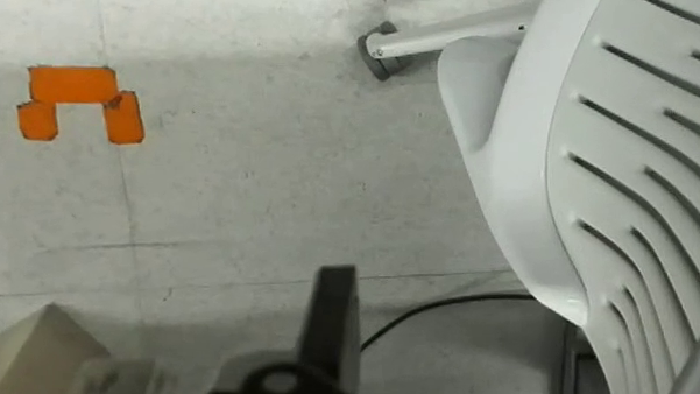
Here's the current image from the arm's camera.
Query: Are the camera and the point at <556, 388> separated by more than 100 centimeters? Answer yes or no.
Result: Yes
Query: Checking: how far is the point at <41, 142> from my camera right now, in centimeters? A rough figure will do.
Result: 119 centimeters or so.
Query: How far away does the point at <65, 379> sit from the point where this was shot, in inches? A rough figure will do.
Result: The camera is 47 inches from the point at <65, 379>.
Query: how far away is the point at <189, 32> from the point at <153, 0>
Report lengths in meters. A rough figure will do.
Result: It comes to 0.06 meters.
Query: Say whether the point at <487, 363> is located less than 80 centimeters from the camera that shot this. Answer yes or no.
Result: No
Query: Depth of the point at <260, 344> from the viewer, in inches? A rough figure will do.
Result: The camera is 52 inches from the point at <260, 344>.
